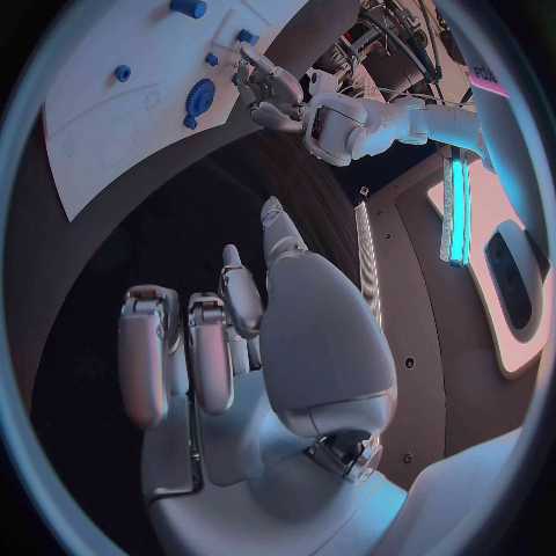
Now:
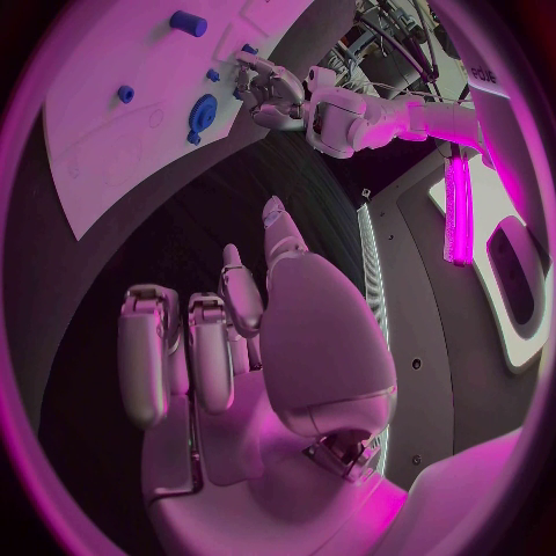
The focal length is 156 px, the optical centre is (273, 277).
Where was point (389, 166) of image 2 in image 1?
[389, 166]
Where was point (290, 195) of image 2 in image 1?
[288, 187]
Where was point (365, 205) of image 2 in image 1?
[363, 203]
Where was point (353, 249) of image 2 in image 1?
[350, 246]
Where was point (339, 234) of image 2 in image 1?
[336, 230]
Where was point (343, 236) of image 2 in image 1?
[340, 233]
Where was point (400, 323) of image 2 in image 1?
[394, 322]
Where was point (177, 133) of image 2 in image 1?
[174, 117]
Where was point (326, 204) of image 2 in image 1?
[323, 199]
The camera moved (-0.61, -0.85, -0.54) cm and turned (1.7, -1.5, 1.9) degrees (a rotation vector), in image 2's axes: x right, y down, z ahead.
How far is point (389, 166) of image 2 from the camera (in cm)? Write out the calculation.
Same point in image 1: (389, 166)
Lens distortion: too large to triangulate
Estimated depth ~ 203.7 cm
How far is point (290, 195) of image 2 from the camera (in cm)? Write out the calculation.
Same point in image 1: (288, 187)
Lens distortion: too large to triangulate
Estimated depth ~ 121.1 cm
